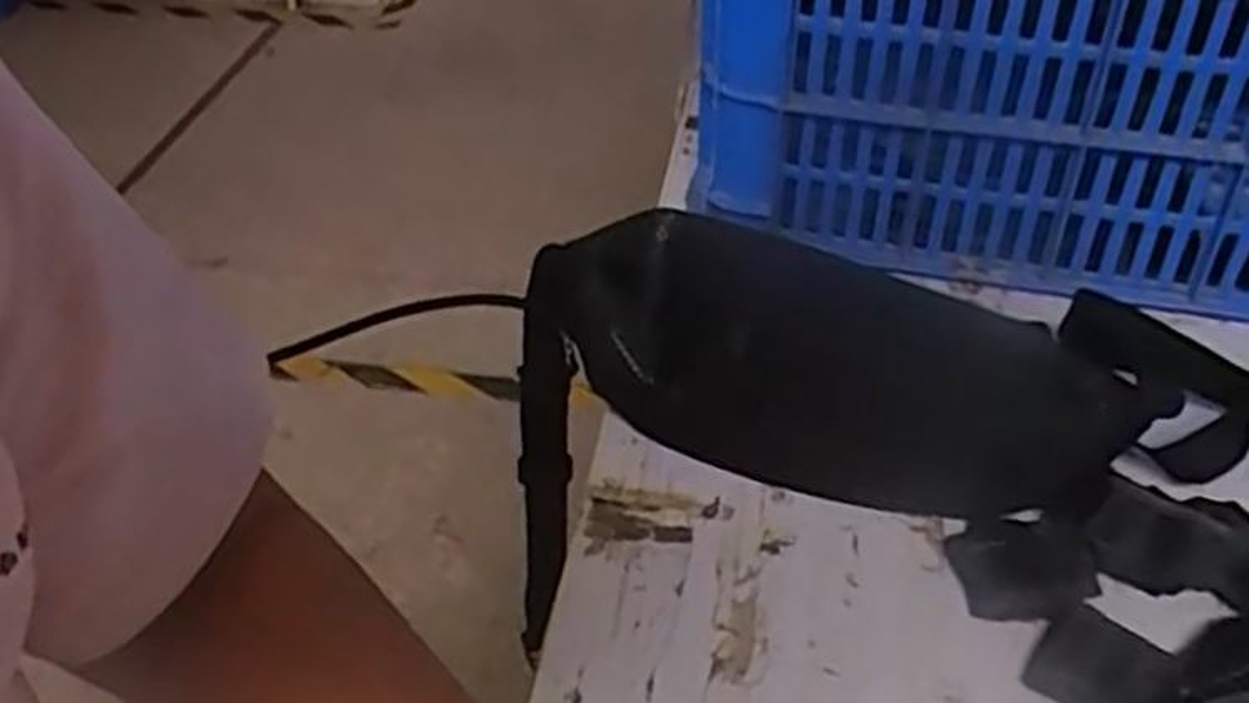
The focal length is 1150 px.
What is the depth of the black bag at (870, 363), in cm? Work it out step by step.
Endpoints: (524, 347), (1138, 390)
Real size: about 30.0 cm
Apparent size = sqrt((1138 - 524)^2 + (390 - 347)^2) = 616 px
Distance from the camera = focal length * real size / apparent size = 1150 * 30.0 / 616 = 56.0 cm
